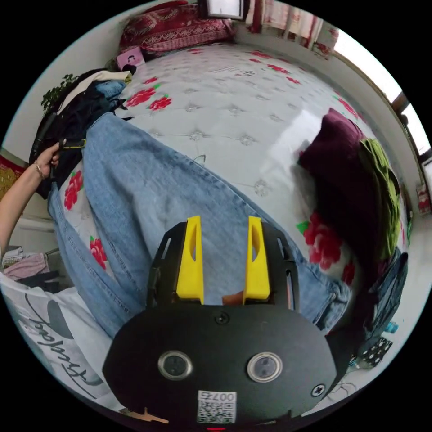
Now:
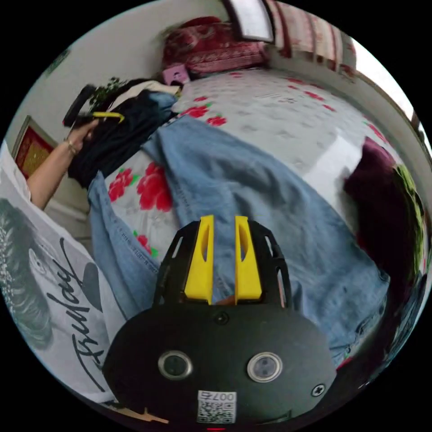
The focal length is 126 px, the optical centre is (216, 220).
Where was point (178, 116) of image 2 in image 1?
[124, 104]
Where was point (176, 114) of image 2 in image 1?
[123, 102]
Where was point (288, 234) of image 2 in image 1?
[231, 219]
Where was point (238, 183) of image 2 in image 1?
[177, 170]
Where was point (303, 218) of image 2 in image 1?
[249, 200]
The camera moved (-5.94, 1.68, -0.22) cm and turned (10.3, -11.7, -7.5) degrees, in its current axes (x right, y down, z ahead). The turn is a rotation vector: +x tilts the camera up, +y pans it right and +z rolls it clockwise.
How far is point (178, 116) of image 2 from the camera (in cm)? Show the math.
Match in image 1: (124, 104)
Lens distortion: too large to triangulate
Estimated depth ~ 40.4 cm
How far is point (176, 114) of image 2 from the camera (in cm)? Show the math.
Match in image 1: (123, 102)
Lens distortion: too large to triangulate
Estimated depth ~ 40.9 cm
